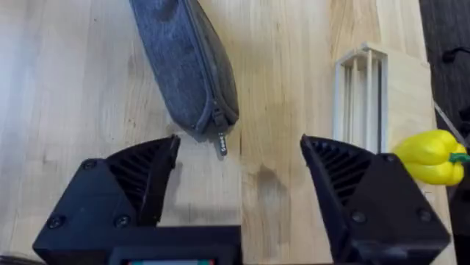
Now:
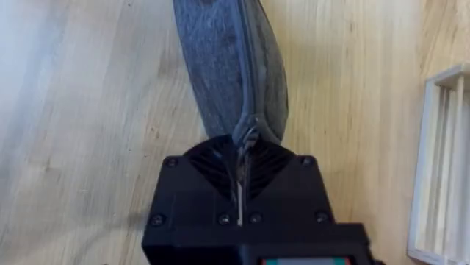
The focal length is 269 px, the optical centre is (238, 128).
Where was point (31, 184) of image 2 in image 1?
[32, 175]
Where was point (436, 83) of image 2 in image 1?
[341, 64]
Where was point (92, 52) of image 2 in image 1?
[69, 62]
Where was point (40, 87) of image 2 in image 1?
[27, 95]
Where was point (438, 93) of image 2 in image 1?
[344, 71]
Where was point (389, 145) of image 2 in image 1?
[313, 113]
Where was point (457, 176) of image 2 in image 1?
[359, 128]
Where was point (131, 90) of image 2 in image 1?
[107, 90]
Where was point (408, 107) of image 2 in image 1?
[324, 84]
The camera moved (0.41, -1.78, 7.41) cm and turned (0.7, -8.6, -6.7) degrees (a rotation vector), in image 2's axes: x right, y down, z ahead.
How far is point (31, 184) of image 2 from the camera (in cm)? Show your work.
Same point in image 1: (32, 175)
Lens distortion: small
Corrected for the turn = (32, 175) rotated by (-0.7, 8.6, 6.7) degrees = (86, 154)
Disparity in x = 86 - 31 = 55 px
Pixels from centre = 86 - 238 = -152 px
Depth = (focal length · move right - pixels from centre · move ahead) / disparity = (269 · 0.41 - (-152) · 7.41) / 55 = (110.29 - (-1126.32)) / 55 = 1236.61 / 55 = 22.5 cm
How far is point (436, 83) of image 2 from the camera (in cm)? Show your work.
Same point in image 1: (341, 64)
Lens distortion: small
Corrected for the turn = (341, 64) rotated by (-0.7, 8.6, 6.7) degrees = (397, 79)
Disparity in x = 397 - 436 = -39 px
Pixels from centre = 397 - 238 = 159 px
Depth = (focal length · move right - pixels from centre · move ahead) / disparity = (269 · 0.41 - 159 · 7.41) / (-39) = (110.29 - 1178.19) / (-39) = -1067.9 / (-39) = 27.4 cm
